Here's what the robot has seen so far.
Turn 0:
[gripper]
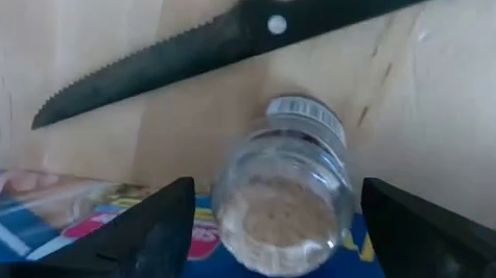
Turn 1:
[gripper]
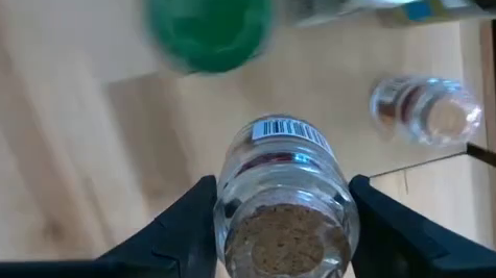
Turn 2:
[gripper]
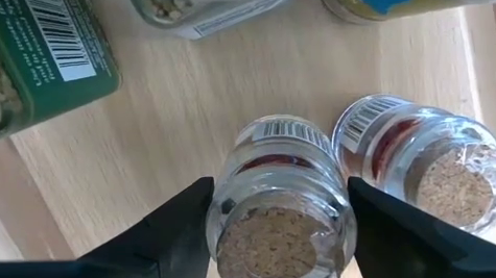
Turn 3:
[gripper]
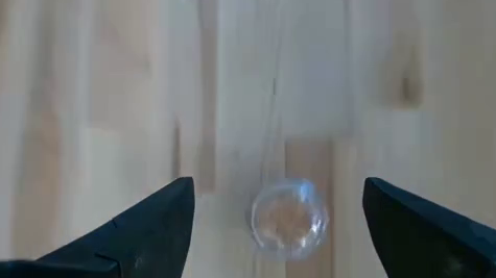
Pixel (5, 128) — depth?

226 mm

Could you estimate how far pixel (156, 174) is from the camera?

217 mm

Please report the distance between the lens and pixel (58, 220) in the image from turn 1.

285 mm

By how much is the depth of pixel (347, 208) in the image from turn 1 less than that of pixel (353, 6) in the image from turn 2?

32 mm

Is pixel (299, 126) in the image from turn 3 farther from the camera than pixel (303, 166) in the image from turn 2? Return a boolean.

True

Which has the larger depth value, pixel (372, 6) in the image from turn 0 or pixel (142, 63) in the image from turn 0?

Pixel (142, 63) in the image from turn 0

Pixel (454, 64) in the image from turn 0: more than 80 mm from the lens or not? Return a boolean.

True

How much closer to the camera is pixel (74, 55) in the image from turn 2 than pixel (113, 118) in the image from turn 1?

166 mm

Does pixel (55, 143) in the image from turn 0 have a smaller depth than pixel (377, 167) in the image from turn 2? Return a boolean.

False

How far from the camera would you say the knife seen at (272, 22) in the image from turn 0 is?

112 mm

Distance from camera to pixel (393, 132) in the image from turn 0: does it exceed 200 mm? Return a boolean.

False

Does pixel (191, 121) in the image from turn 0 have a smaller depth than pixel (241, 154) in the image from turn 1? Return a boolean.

False

